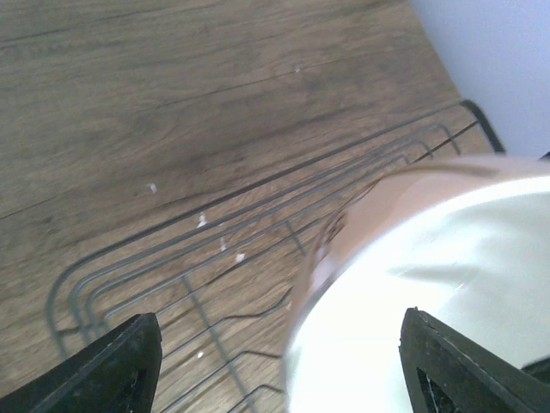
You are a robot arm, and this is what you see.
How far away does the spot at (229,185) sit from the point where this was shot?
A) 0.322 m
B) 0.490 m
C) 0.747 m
A) 0.322 m
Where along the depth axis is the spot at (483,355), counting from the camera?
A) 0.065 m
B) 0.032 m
A) 0.065 m
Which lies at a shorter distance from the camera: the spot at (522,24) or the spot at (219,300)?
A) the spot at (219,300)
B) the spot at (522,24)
A) the spot at (219,300)
